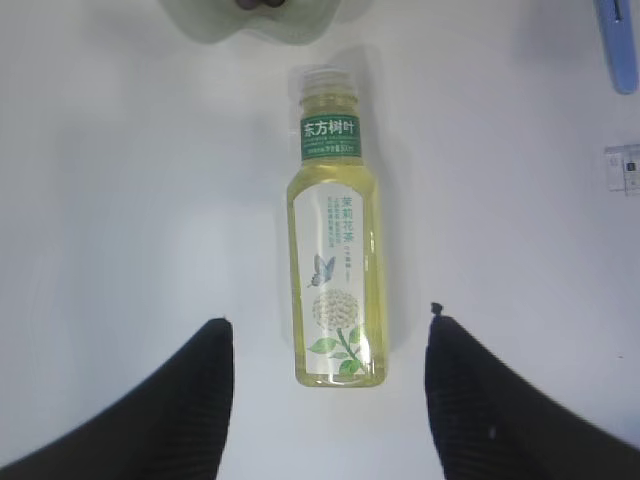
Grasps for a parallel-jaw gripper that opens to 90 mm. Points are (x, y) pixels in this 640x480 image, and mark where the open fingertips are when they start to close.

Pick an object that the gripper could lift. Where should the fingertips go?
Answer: [[279, 227], [396, 220]]

